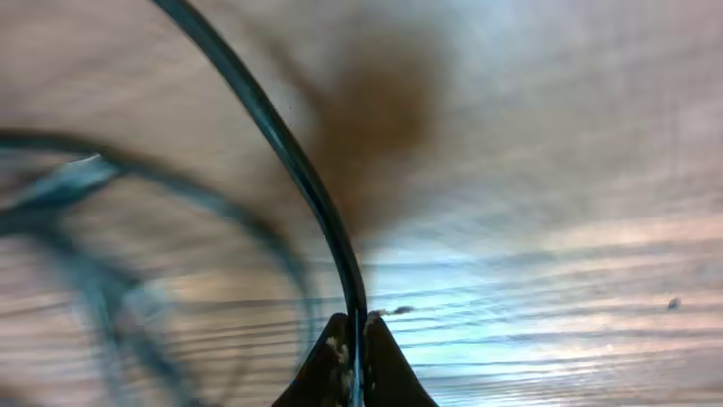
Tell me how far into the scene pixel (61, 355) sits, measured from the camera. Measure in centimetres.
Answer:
Approximately 14.9 cm.
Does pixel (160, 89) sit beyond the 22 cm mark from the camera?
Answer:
No.
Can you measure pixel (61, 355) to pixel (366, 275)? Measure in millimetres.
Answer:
Approximately 133 mm.
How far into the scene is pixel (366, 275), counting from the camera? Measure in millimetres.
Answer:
Approximately 125 mm.
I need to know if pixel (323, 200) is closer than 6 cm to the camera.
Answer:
No.
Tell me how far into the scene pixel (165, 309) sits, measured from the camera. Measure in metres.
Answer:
Approximately 0.137 m.
